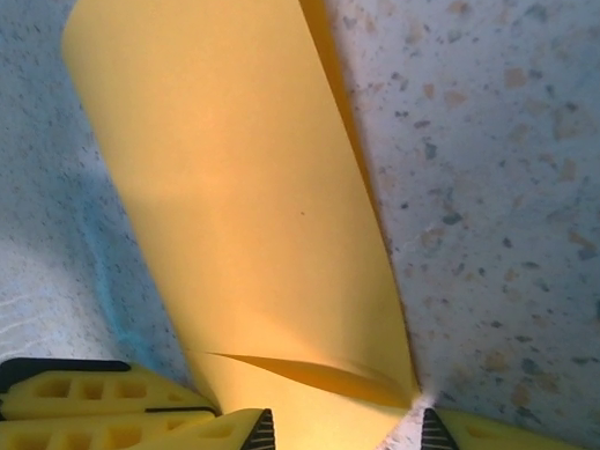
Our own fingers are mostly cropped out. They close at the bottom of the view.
Operator: Given the gripper's current pointing direction, how far ahead of the fingertips is the paper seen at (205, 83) in inches?
Robot: 1.6 in.
Operator: Tell me whether the paper sits left of the fingers.
Robot: Yes.
